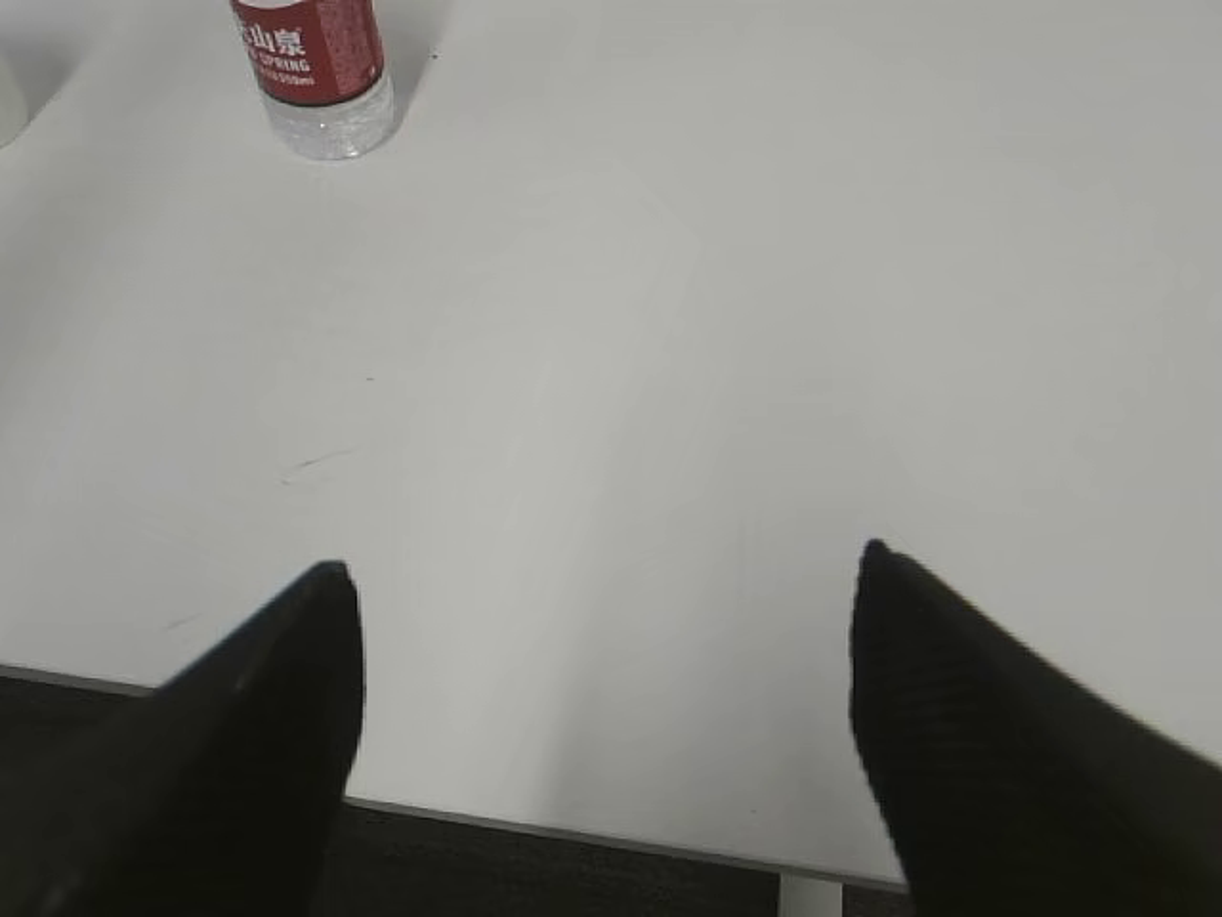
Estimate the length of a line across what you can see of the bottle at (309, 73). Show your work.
Actual span: about 5.8 cm
Edge pixels: (259, 86), (382, 56)
Span in pixels = sqrt((382 - 259)^2 + (86 - 56)^2) = 127 px
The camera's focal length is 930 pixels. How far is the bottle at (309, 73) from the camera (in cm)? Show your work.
Depth = focal length * actual span / span in pixels = 930 * 5.8 / 127 = 42.5 cm
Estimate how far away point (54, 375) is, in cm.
39.8
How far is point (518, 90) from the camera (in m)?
0.501
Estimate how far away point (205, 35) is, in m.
0.524
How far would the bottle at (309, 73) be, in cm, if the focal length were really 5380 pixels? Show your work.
Depth = focal length * actual span / span in pixels = 5380 * 5.8 / 127 = 245.7 cm
